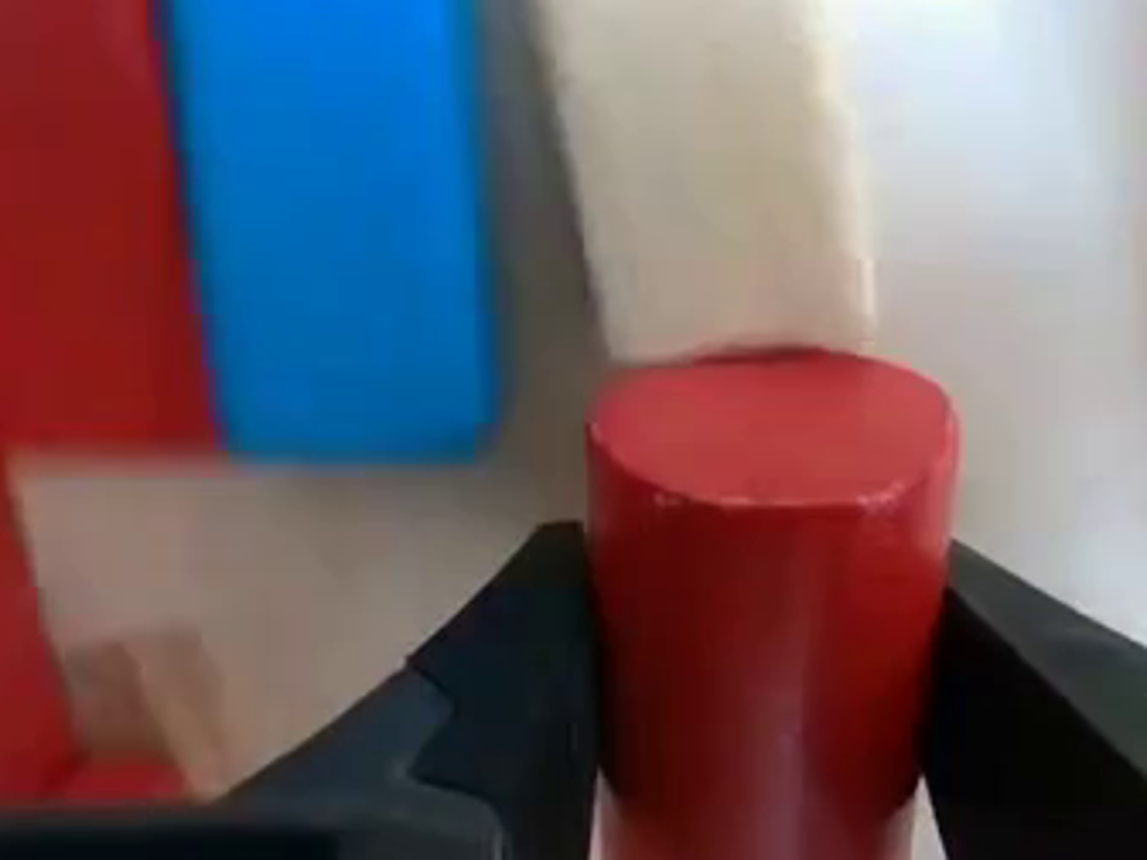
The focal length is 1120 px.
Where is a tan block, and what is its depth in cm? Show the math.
Position in the image: (691, 145)
Endpoints: (556, 86), (824, 31)
Size in pixels = sqrt((824 - 556)^2 + (86 - 31)^2) = 274 px
True size: about 2.4 cm
Depth = focal length * true size / size in pixels = 1120 * 2.4 / 274 = 9.8 cm
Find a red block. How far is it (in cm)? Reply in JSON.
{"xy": [769, 622], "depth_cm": 7.9}
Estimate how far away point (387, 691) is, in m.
0.072
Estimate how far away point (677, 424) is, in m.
0.087
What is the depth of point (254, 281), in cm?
9.7
